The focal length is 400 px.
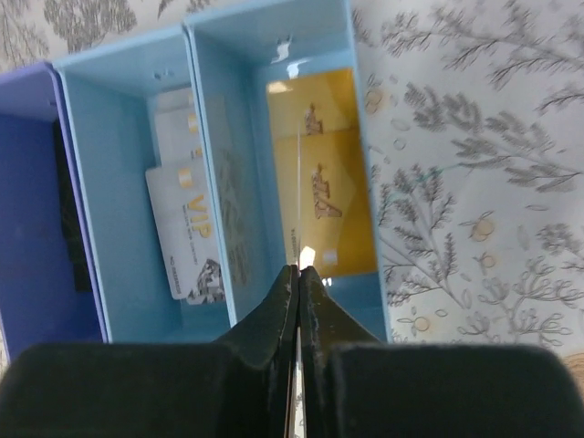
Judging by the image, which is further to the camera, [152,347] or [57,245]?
[57,245]

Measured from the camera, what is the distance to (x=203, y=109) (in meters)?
0.187

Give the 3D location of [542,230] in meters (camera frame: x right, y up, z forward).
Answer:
(0.142, -0.006, 0.219)

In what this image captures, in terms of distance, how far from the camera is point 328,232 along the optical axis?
0.241 meters

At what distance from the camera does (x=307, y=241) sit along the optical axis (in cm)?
24.5

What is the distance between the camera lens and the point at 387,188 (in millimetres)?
239

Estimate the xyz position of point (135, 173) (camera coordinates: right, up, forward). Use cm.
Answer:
(-9.8, 2.8, 24.9)

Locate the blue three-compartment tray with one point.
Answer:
(194, 119)

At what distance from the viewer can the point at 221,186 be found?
7.65 inches

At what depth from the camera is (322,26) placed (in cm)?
20.4

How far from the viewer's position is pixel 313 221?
24.2 cm

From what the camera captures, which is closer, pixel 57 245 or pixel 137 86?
pixel 137 86

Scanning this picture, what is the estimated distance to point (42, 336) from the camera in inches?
9.91

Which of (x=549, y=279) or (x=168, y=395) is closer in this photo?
(x=168, y=395)

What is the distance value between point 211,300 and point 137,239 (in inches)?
2.36

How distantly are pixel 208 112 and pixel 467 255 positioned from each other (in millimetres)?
166

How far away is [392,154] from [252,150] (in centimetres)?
8.5

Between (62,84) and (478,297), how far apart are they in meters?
0.258
